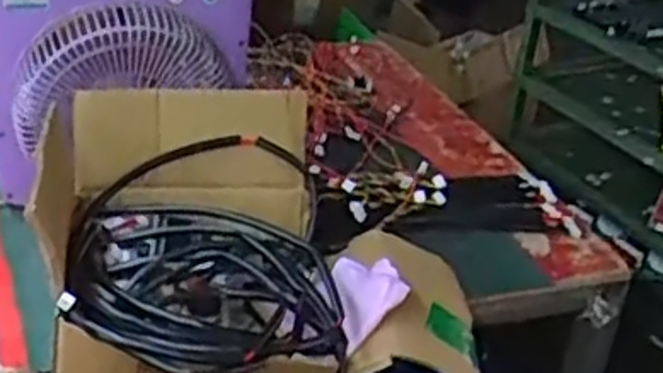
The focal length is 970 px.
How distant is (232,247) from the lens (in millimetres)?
1007

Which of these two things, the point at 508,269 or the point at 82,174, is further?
the point at 508,269

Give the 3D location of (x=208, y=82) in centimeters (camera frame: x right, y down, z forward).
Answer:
(-14.1, -11.9, 110.9)

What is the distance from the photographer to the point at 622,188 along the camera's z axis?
1.502 meters

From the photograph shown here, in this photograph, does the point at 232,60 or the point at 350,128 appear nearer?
the point at 232,60

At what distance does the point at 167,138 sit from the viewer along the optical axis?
1.097 m

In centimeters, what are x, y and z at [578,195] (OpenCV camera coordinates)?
(36.9, 1.3, 150.1)

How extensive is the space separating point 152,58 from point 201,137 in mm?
106

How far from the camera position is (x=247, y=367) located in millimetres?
867

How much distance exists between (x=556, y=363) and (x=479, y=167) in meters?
0.288

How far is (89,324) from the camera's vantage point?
2.852 feet

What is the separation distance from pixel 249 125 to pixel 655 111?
655mm

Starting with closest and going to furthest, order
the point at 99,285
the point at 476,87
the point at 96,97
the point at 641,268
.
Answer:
the point at 99,285
the point at 96,97
the point at 641,268
the point at 476,87

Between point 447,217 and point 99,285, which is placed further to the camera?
point 447,217

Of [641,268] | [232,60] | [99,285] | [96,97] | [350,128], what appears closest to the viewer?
[99,285]

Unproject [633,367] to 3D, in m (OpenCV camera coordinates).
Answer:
(0.447, 0.269, 1.499)

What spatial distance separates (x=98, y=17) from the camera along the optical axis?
103.5 centimetres

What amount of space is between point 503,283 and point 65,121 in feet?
1.795

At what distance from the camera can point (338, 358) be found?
950mm

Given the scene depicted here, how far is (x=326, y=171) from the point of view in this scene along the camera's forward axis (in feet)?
4.214

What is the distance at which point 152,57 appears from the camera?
1.063m

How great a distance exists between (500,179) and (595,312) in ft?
0.768

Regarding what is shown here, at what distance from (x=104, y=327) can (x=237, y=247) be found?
18.6 centimetres
